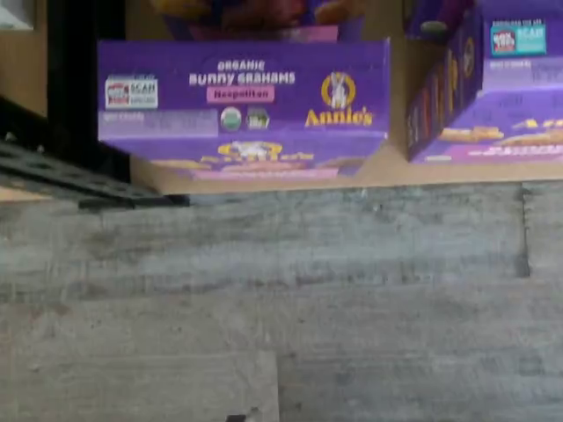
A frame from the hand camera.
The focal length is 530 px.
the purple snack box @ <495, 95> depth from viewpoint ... 0.25 m
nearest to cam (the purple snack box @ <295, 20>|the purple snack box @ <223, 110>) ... the purple snack box @ <223, 110>
